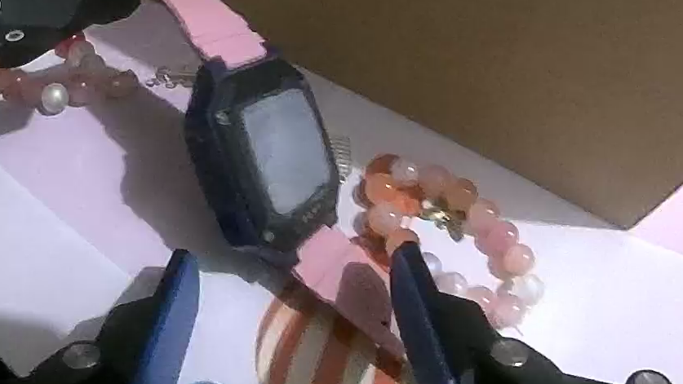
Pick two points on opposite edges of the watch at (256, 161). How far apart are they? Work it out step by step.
Physical span ≈ 3.6 cm
Opposite edges: (202, 187), (325, 130)
Apparent span = √((325 - 202)² + (187 - 130)²) = 136 px
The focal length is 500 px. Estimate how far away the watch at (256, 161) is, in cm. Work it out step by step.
Depth = focal length × physical span / apparent span = 500 × 3.6 / 136 = 13.2 cm
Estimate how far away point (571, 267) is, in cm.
14.2
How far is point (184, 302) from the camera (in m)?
0.106
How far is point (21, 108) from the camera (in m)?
0.165
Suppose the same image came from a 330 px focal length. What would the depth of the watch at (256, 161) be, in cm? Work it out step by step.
Depth = focal length × physical span / apparent span = 330 × 3.6 / 136 = 8.7 cm
